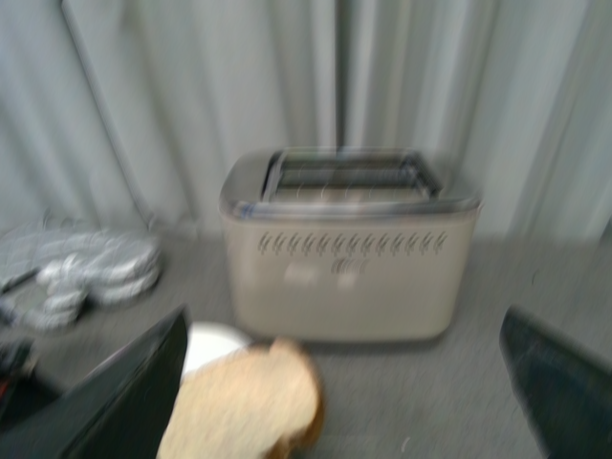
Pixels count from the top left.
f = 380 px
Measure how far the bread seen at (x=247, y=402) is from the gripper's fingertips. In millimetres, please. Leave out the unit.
220
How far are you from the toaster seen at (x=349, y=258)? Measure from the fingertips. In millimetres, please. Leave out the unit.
260
